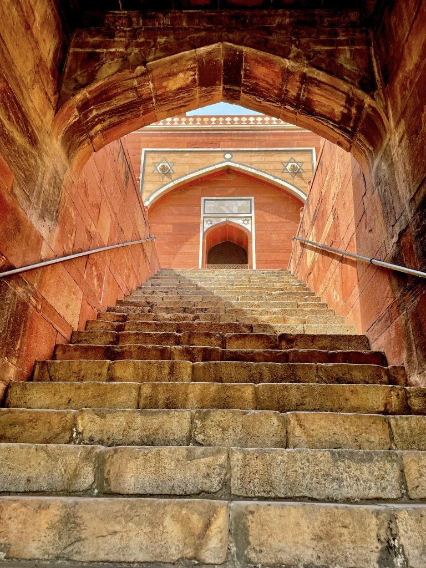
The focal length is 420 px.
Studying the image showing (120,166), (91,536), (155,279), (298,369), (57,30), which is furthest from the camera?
(155,279)

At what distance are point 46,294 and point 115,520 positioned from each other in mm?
1887

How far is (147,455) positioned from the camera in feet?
5.60

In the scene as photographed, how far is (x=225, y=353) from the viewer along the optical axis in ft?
9.66

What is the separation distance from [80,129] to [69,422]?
247 cm

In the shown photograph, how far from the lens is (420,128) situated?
2.69m

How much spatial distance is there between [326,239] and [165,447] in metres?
3.83

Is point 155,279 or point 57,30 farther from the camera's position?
point 155,279

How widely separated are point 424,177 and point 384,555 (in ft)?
6.94

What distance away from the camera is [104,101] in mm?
3480

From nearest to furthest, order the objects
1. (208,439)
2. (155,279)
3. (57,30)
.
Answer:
(208,439), (57,30), (155,279)

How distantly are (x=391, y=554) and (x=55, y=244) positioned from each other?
2.77m

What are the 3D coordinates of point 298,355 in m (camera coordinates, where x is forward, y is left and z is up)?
(2.94, -0.60, -0.50)

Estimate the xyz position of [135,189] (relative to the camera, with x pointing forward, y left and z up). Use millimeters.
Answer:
(5801, 1079, 1302)

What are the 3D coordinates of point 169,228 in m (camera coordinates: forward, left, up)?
(11.00, 1.14, 1.45)

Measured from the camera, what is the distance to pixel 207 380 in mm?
2605

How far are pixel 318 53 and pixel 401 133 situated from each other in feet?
3.61

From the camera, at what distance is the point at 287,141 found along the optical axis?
11.6 meters

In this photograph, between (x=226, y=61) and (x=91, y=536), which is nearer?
(x=91, y=536)

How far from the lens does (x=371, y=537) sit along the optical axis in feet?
4.53

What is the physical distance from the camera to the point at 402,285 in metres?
2.78

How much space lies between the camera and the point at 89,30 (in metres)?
3.56

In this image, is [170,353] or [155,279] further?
[155,279]
